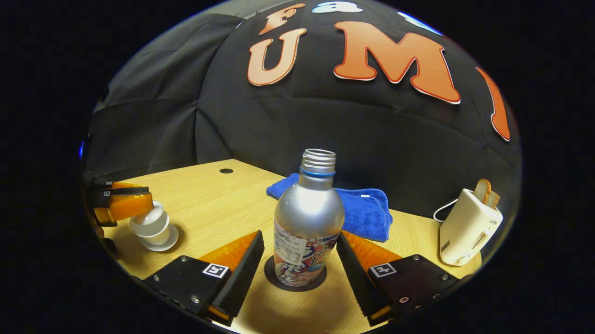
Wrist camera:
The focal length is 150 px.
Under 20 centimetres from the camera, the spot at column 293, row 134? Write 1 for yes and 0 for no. 0
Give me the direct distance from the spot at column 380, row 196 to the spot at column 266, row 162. 42.5 centimetres
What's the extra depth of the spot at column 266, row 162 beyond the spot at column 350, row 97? 24.9 centimetres
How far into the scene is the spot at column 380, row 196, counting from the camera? 38.9 centimetres
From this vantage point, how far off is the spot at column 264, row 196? 39.3 centimetres
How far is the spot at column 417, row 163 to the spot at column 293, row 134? 37.5 centimetres
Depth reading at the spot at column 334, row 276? 16.8 centimetres
